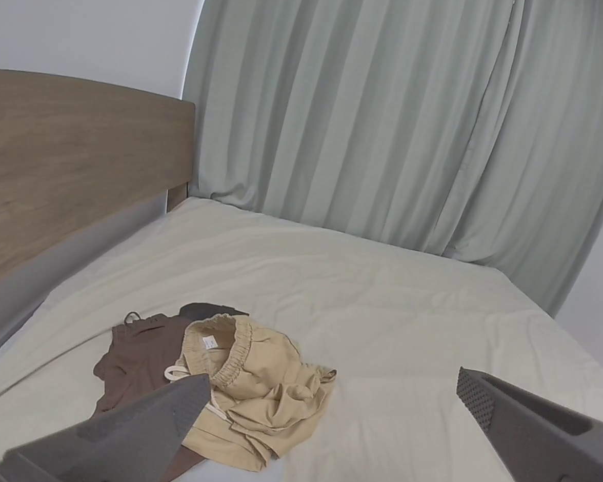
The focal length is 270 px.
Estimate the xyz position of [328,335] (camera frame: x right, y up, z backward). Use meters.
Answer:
(0.067, -0.237, -0.645)

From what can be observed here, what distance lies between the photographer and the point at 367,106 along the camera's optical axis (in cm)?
121.3

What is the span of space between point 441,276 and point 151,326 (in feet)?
3.888

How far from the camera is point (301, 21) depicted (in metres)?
1.048

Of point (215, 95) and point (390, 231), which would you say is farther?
point (390, 231)

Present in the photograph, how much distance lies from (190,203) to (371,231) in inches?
38.17

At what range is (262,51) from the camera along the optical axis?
1.088m

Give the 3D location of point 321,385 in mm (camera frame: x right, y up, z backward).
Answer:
(36, -289, -488)

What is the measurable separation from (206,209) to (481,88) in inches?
61.06

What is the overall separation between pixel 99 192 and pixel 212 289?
0.443 metres

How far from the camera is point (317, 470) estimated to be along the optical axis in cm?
33.4

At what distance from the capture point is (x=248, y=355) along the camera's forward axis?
0.386 m

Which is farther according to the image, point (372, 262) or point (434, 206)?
point (434, 206)

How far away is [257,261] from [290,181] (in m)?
0.633

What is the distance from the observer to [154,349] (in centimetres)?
42.2

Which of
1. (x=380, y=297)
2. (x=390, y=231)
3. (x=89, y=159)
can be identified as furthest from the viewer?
(x=390, y=231)

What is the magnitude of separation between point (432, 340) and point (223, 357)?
0.590m

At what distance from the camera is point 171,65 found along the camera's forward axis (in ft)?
3.228

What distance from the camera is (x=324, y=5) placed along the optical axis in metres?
0.998

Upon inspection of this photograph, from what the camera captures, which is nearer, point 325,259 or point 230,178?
point 325,259

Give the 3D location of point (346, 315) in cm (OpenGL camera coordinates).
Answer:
(12.7, -21.3, -73.9)

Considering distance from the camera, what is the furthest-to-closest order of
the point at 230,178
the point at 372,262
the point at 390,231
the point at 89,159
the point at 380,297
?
1. the point at 390,231
2. the point at 230,178
3. the point at 372,262
4. the point at 380,297
5. the point at 89,159

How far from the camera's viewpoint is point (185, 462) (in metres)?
0.276
